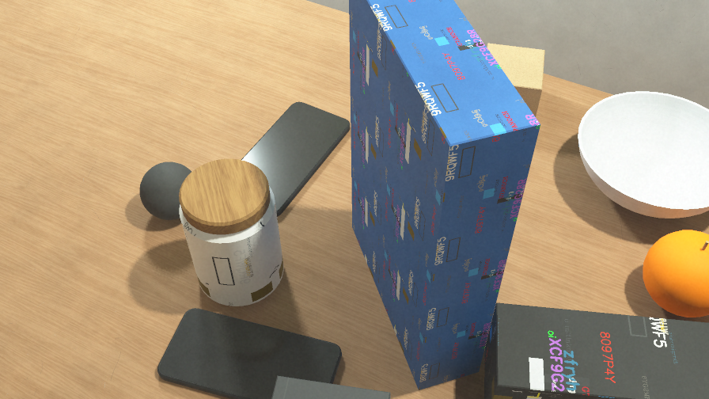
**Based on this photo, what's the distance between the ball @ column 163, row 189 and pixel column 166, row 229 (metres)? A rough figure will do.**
0.05

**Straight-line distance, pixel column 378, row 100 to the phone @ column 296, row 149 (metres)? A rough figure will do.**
0.28

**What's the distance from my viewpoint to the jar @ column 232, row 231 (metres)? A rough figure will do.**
0.59

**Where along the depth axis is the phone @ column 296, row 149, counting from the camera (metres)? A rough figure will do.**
0.79

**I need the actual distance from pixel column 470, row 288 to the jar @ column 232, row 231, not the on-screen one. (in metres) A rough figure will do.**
0.20

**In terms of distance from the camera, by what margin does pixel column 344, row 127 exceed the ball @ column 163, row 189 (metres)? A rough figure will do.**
0.11

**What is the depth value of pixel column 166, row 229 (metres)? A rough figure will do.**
0.73

